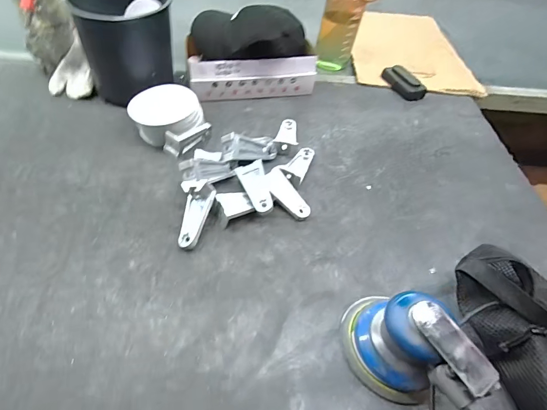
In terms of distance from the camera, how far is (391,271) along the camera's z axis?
1.604 feet

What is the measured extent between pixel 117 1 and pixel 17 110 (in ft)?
0.949

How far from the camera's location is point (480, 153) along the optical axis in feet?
2.247

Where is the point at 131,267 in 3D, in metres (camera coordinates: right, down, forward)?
(-0.192, 0.084, 0.430)

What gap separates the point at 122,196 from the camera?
1.650ft

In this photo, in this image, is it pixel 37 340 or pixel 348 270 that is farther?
pixel 348 270

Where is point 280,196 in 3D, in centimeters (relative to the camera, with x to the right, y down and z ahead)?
(0.8, -1.2, 52.0)

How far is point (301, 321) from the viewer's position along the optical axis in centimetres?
42.1

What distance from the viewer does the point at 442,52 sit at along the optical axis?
96.9 centimetres

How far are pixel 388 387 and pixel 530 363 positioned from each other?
0.150 metres

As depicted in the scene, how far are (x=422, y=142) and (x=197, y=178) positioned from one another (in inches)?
17.67

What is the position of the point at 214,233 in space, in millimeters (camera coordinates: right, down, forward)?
(-89, 43, 485)

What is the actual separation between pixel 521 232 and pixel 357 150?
28.0cm

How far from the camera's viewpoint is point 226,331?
1.306 feet

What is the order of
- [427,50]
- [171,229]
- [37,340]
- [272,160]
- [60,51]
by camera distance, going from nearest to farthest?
[37,340]
[171,229]
[272,160]
[60,51]
[427,50]

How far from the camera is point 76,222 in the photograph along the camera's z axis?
0.458 m

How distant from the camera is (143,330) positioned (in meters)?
0.380

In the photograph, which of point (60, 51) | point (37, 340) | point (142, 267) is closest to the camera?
point (37, 340)

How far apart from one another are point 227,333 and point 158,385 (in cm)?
9.3

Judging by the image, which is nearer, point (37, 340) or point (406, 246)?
point (37, 340)

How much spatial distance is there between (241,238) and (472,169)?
0.449m

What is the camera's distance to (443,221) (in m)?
0.568

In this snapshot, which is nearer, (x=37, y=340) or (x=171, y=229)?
(x=37, y=340)
